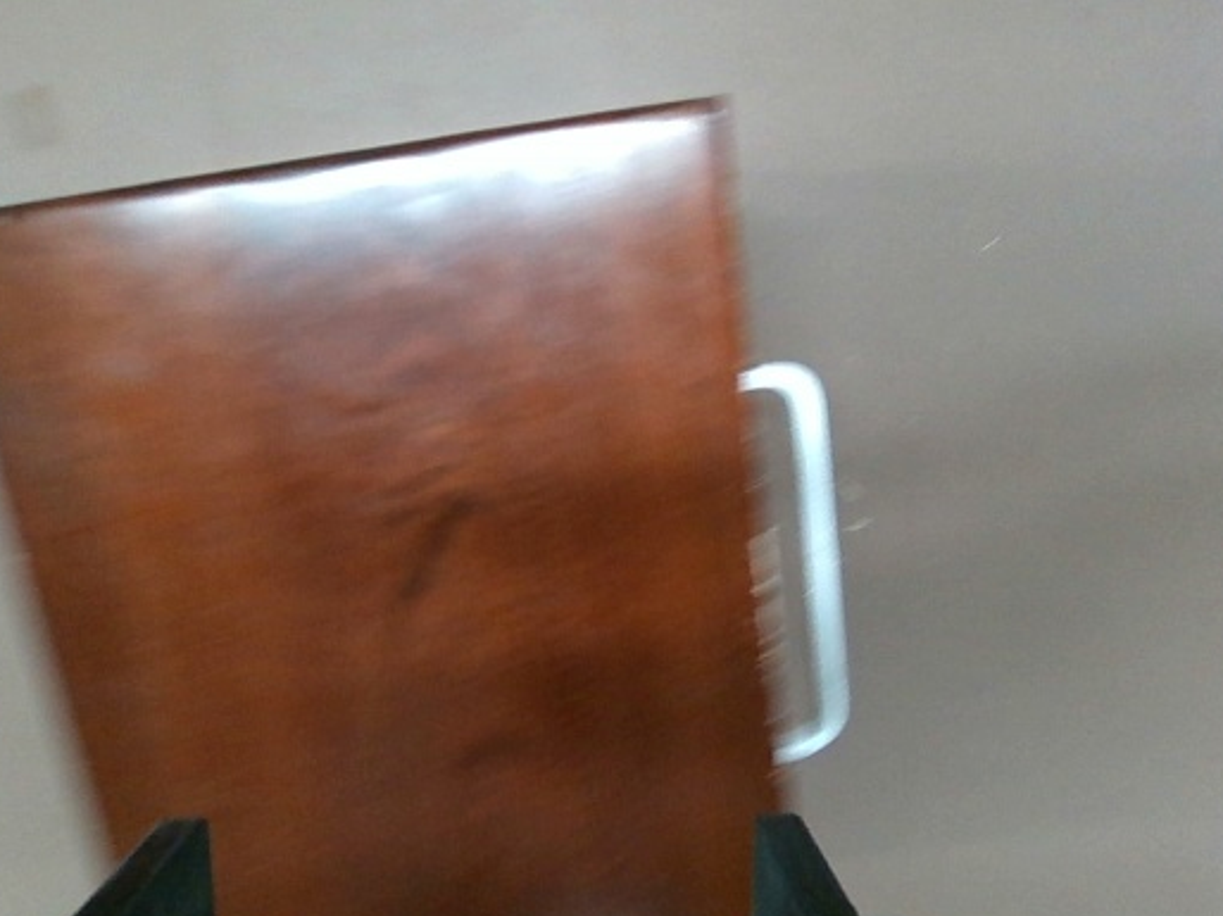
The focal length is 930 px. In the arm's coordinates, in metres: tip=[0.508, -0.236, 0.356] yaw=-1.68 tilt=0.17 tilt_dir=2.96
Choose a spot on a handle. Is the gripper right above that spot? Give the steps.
Handle: at (791, 384)
Going straight down, the gripper lands at: (517, 571)
Error right in the image ≈ 0.143 m
Error up in the image ≈ 0.035 m
Image right, in the arm's axes = (cos(yaw), sin(yaw)) = (cos(-1.68), sin(-1.68)) = (-0.109, -0.994)
Image up, in the arm's axes = (-sin(yaw), cos(yaw)) = (0.994, -0.109)
Move = error right × image right + error up × image up = 0.143 × (-0.109, -0.994) + 0.035 × (0.994, -0.109) = (0.019, -0.146) m
Target = tip + move = (0.508, -0.236) + (0.019, -0.146) = (0.527, -0.382) m
Distance to move = √(0.019² + (-0.146)²) = 0.147 m
Lined up (within 0.02 m)? 0.147 ≥ 0.02, so no
